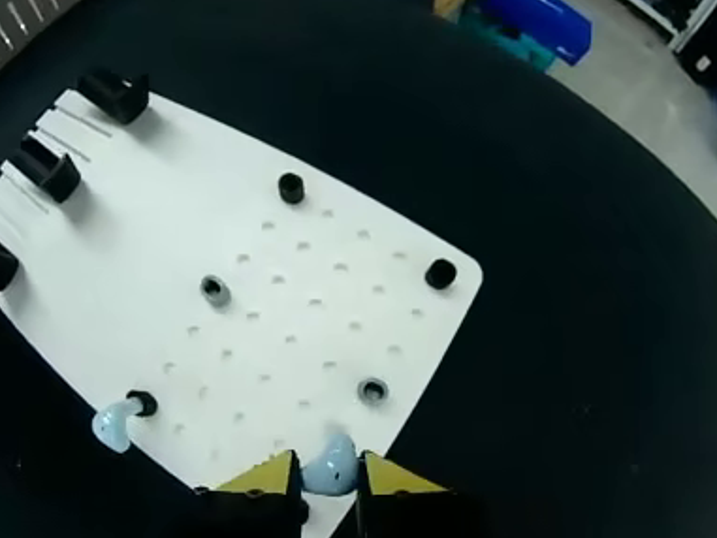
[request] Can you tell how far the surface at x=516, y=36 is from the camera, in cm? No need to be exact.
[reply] 97 cm
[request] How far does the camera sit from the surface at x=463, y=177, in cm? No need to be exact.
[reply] 21 cm
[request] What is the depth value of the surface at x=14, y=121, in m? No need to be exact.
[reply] 0.21 m
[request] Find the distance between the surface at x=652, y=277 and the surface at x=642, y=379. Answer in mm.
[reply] 67 mm
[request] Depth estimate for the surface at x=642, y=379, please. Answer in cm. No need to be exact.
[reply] 18 cm
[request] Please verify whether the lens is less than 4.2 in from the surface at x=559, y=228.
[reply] No
